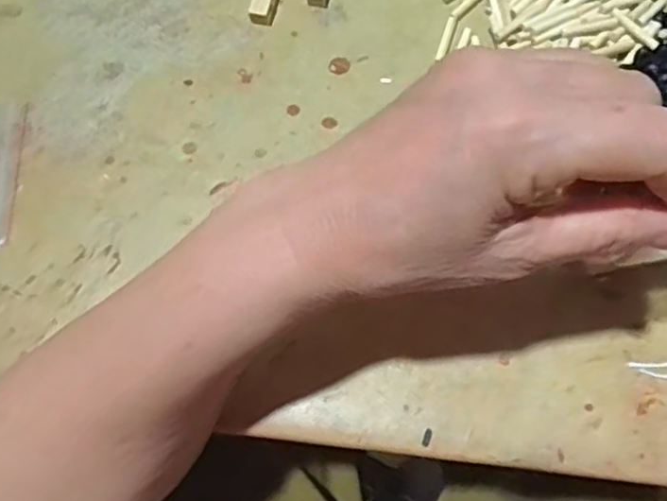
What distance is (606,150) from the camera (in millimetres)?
171

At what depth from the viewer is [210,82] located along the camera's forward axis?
363 mm

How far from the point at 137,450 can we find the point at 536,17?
0.287 meters

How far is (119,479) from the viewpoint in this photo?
0.838ft

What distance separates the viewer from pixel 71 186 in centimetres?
34.6

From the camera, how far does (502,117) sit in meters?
0.174

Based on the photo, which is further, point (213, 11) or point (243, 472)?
point (243, 472)

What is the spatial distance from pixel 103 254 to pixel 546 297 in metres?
0.220

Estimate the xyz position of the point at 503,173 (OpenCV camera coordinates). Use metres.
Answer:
(0.047, -0.021, 0.177)

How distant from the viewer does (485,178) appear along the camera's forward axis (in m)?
0.179

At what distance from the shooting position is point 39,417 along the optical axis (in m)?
0.243

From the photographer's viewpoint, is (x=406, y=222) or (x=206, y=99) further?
(x=206, y=99)

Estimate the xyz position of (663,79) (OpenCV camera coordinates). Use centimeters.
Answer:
(17.9, -9.2, 33.7)

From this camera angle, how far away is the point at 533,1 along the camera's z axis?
352mm

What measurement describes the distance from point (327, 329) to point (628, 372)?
142 mm

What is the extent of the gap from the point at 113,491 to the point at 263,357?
8.1 centimetres

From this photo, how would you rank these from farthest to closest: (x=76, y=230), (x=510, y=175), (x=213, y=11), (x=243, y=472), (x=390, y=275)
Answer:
(x=243, y=472), (x=213, y=11), (x=76, y=230), (x=390, y=275), (x=510, y=175)

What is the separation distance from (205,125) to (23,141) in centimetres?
9.5

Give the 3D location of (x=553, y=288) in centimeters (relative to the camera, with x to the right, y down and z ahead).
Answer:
(10.8, 1.9, 31.5)

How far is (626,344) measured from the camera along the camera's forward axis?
0.988ft

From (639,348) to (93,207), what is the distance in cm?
27.7

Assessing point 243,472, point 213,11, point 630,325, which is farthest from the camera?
point 243,472

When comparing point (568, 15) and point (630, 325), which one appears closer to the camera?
point (630, 325)
